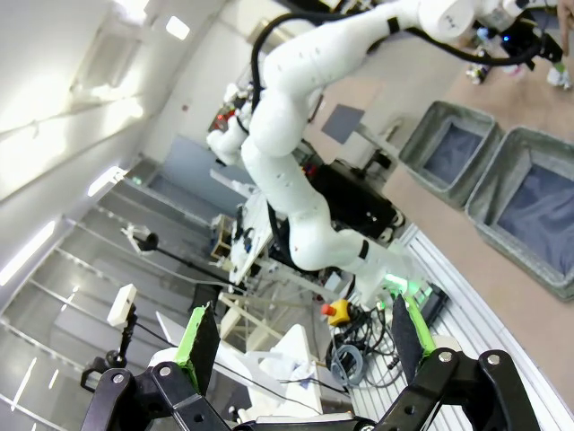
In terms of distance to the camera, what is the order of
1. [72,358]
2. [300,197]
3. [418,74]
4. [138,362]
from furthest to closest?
[418,74]
[138,362]
[72,358]
[300,197]

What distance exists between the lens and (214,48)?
18.084ft

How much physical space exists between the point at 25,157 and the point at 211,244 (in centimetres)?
346.5

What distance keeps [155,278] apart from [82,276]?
95.3cm

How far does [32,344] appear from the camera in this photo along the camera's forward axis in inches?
79.01

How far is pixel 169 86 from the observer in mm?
5323

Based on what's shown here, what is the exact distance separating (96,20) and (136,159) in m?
4.255

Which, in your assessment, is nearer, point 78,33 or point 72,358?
point 78,33

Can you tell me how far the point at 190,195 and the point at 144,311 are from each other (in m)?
2.863

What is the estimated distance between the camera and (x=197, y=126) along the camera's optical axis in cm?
596.4

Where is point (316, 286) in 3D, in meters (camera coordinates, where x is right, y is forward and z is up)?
(0.217, 2.374, -0.452)

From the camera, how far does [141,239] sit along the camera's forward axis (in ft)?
6.492

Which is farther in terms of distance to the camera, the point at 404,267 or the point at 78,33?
the point at 78,33

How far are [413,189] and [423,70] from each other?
264.7cm

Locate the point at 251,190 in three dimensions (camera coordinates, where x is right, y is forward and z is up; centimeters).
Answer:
(-30.6, 288.4, 29.8)

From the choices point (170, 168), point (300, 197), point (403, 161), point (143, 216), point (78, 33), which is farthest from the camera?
point (170, 168)

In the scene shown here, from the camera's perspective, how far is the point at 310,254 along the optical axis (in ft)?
2.668

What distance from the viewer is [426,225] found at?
781 mm

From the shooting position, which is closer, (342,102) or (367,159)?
(342,102)

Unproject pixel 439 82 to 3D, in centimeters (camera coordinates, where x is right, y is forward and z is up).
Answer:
(136.4, 252.3, 126.6)

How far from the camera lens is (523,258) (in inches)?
16.74

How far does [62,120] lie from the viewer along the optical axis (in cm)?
216.7

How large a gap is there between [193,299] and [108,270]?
1.049m
